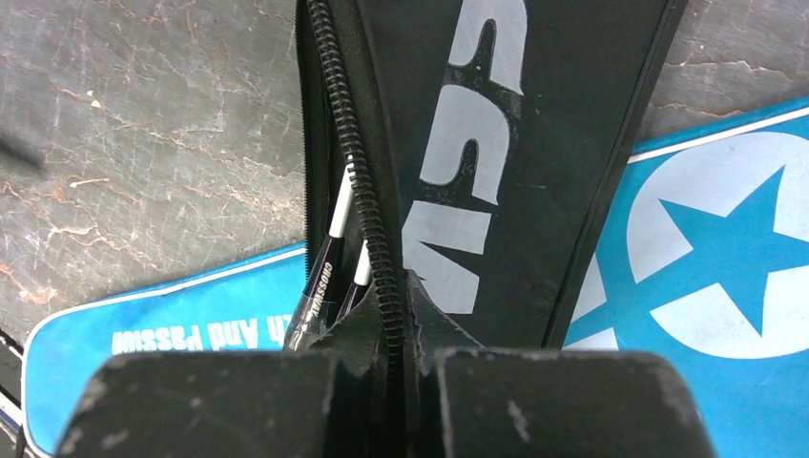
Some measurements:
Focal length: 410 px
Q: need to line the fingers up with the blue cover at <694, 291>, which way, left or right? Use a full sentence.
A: Compared with the jaws, the blue cover at <694, 291> is off to the right.
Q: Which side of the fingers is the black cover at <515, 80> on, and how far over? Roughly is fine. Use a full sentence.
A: The off-center distance of the black cover at <515, 80> from the gripper centerline is 6 cm right.
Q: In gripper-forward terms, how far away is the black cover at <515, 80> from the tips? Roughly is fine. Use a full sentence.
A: Only counting the approach direction, the black cover at <515, 80> is forward of the fingertip plane by 10 cm.
